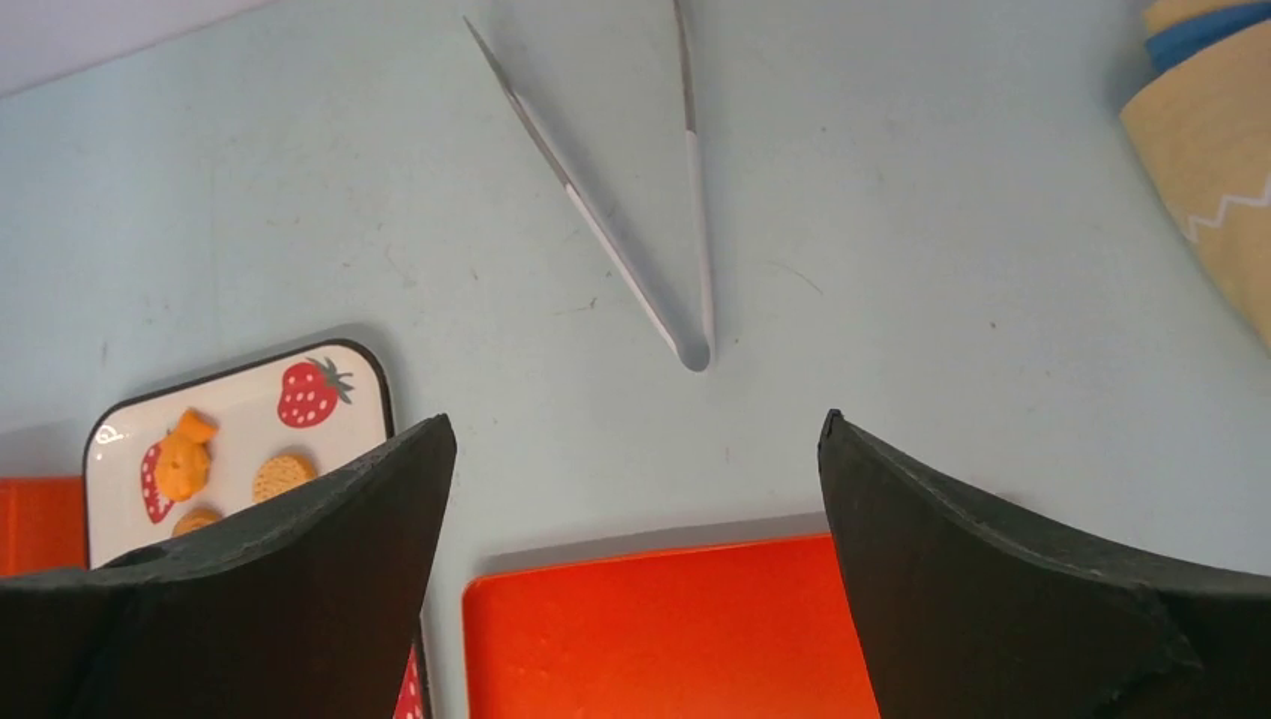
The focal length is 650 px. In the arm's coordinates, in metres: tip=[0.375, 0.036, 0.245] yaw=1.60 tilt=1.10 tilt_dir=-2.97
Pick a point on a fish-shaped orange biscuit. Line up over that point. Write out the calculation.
Fish-shaped orange biscuit: at (183, 463)
Going straight down, the gripper lands at: (747, 462)
Gap right in the picture: about -0.392 m
Gap up in the picture: about 0.001 m
Picture right, in the arm's axes = (cos(yaw), sin(yaw)) = (cos(1.60), sin(1.60)) = (-0.029, 1.000)
Picture up, in the arm's axes = (-sin(yaw), cos(yaw)) = (-1.000, -0.029)
Move = gap right * picture right + gap up * picture up = -0.392 * (-0.029, 1.000) + 0.001 * (-1.000, -0.029) = (0.010, -0.392) m
Goal = tip + move = (0.375, 0.036) + (0.010, -0.392) = (0.385, -0.356) m
Length of the move = sqrt(0.010^2 + (-0.392)^2) = 0.392 m
Lined up before the move (within 0.02 m)? 0.392 >= 0.02, so no
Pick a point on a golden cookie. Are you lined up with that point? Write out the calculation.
Golden cookie: at (284, 471)
Going straight down, the gripper lands at: (747, 462)
Gap right in the picture: about -0.309 m
Gap up in the picture: about -0.004 m
Picture right, in the arm's axes = (cos(yaw), sin(yaw)) = (cos(1.60), sin(1.60)) = (-0.029, 1.000)
Picture up, in the arm's axes = (-sin(yaw), cos(yaw)) = (-1.000, -0.029)
Move = gap right * picture right + gap up * picture up = -0.309 * (-0.029, 1.000) + (-0.004) * (-1.000, -0.029) = (0.013, -0.309) m
Goal = tip + move = (0.375, 0.036) + (0.013, -0.309) = (0.388, -0.273) m
Length of the move = sqrt(0.013^2 + (-0.309)^2) = 0.309 m
Lined up (within 0.02 m)? 0.309 >= 0.02, so no
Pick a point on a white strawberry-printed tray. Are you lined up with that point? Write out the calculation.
White strawberry-printed tray: at (297, 403)
Going straight down, the gripper lands at: (747, 462)
Gap right in the picture: about -0.311 m
Gap up in the picture: about 0.043 m
Picture right, in the arm's axes = (cos(yaw), sin(yaw)) = (cos(1.60), sin(1.60)) = (-0.029, 1.000)
Picture up, in the arm's axes = (-sin(yaw), cos(yaw)) = (-1.000, -0.029)
Move = gap right * picture right + gap up * picture up = -0.311 * (-0.029, 1.000) + 0.043 * (-1.000, -0.029) = (-0.034, -0.312) m
Goal = tip + move = (0.375, 0.036) + (-0.034, -0.312) = (0.341, -0.276) m
Length of the move = sqrt((-0.034)^2 + (-0.312)^2) = 0.314 m
Lined up (within 0.02 m)? 0.314 >= 0.02, so no
